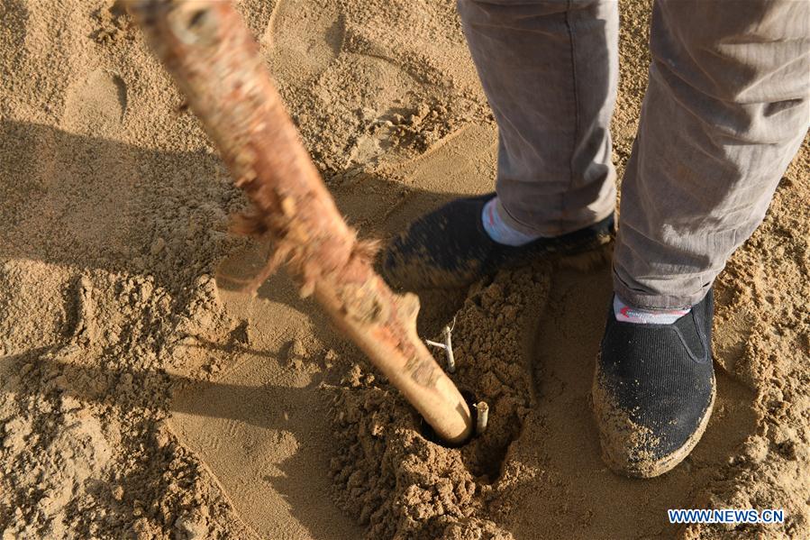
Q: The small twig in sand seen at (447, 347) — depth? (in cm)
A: 92.0 cm.
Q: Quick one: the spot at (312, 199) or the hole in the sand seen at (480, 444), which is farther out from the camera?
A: The hole in the sand seen at (480, 444) lies farther out.
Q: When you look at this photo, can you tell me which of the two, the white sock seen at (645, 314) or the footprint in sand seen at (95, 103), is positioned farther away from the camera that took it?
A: My answer is the footprint in sand.
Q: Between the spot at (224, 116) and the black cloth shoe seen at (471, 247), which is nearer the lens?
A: Closer: the spot at (224, 116)
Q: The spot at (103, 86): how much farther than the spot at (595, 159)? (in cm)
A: Depth difference is 29.4 cm.
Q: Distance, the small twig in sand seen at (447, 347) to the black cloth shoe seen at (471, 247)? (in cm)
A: 13.6 cm or so.
